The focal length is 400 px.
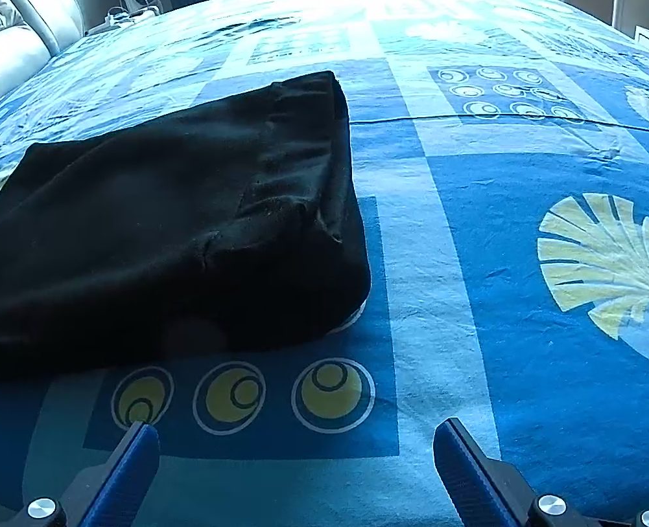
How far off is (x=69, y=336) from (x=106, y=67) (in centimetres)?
87.0

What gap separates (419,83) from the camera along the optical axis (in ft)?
1.235

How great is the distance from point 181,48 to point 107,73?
0.184 metres

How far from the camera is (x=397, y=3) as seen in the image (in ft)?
2.406

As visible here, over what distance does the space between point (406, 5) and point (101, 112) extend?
2.086ft

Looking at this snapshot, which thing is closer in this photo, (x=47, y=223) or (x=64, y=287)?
(x=64, y=287)

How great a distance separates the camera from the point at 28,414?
166 mm

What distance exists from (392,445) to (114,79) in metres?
0.776

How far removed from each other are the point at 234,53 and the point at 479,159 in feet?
1.508

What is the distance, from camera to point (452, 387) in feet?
0.519

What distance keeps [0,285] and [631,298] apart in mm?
371

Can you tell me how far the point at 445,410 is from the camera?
0.496 feet

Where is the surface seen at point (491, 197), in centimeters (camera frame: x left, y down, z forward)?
(-10.8, -4.6, 24.1)

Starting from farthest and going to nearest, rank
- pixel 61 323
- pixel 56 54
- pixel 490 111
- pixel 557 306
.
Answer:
pixel 56 54
pixel 490 111
pixel 557 306
pixel 61 323

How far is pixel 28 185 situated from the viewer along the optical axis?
263mm

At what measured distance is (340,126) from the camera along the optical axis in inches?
8.54

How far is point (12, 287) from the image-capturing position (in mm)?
180

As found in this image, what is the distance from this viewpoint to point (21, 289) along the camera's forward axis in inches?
6.97

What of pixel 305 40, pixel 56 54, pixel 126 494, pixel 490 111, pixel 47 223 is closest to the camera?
pixel 126 494

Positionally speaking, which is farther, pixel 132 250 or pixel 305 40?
pixel 305 40

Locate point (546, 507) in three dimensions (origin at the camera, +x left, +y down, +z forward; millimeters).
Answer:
(-50, 50, 64)

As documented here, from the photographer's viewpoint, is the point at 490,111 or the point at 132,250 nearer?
the point at 132,250

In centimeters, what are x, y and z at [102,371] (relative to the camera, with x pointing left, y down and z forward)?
(11.8, 5.4, 18.2)
